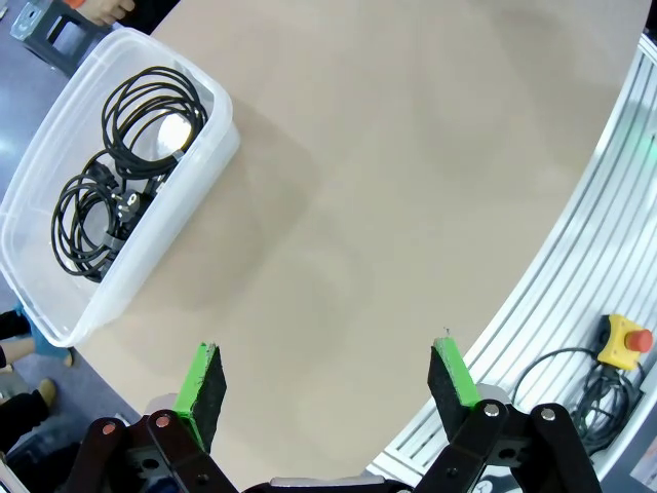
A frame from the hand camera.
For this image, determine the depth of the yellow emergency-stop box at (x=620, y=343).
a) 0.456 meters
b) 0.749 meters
a

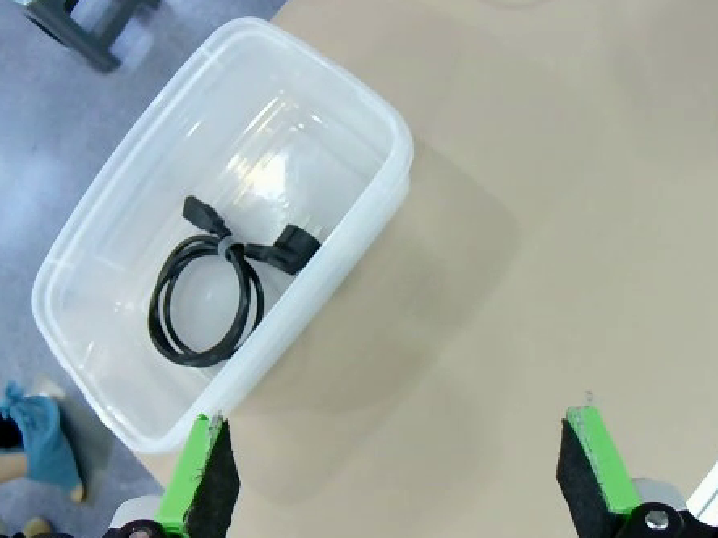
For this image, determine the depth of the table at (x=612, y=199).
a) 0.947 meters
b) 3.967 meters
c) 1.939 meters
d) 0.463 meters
d

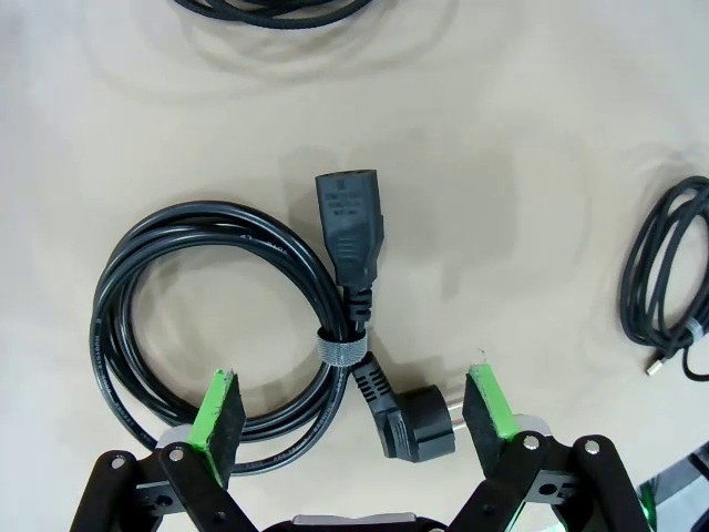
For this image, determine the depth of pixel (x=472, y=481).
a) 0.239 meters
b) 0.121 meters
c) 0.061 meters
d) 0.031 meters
a

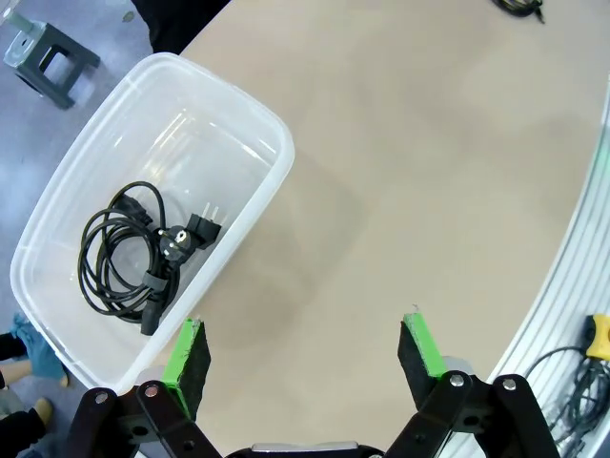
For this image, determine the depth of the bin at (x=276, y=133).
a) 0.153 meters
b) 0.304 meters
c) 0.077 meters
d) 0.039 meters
b

